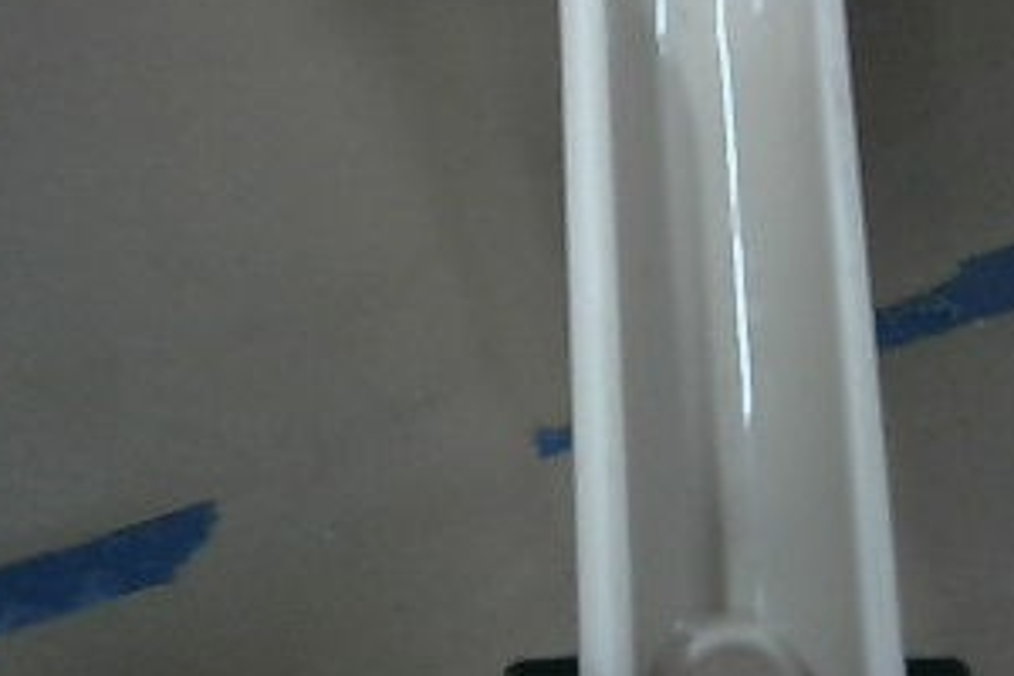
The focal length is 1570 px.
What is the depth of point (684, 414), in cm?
16.7
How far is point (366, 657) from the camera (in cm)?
25.0
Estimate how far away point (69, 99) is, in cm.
24.7
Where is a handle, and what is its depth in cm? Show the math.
Pixel: (745, 654)
Edges: (577, 464), (880, 445)
Span in pixels = √((880 − 577)² + (464 − 445)²) = 304 px
True span ≈ 3.0 cm
Distance = focal length × true span ÷ span in pixels = 1570 × 3.0 ÷ 304 = 15.5 cm
